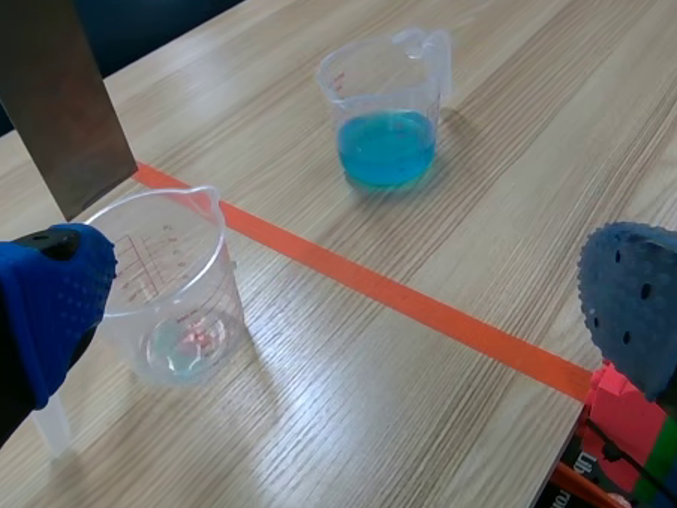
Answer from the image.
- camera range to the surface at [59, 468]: 31.7 centimeters.
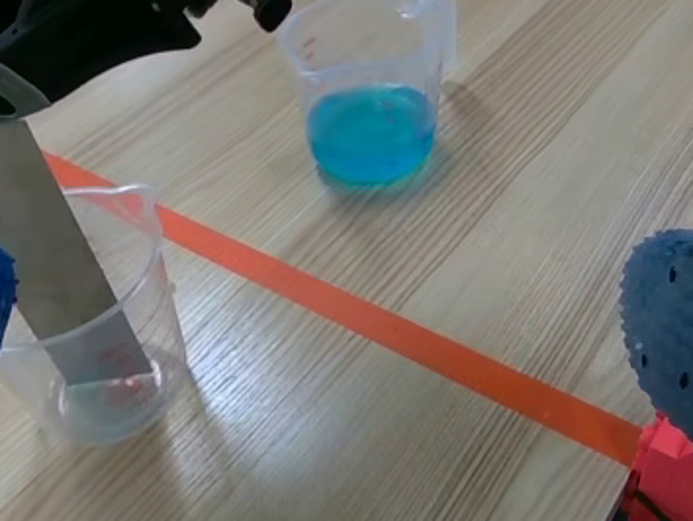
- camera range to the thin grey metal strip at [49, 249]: 29.1 centimeters.
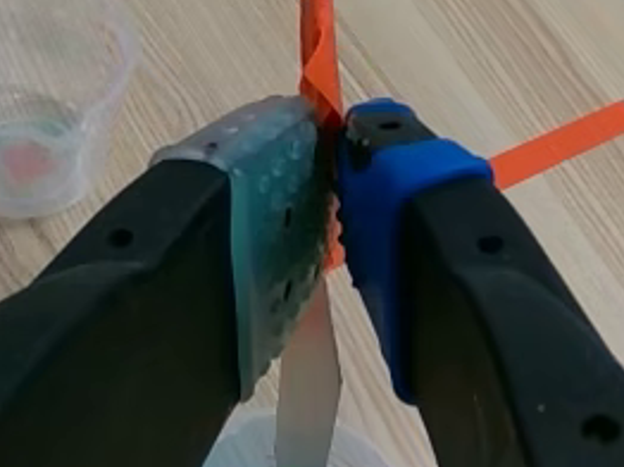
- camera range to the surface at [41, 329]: 7.7 centimeters.
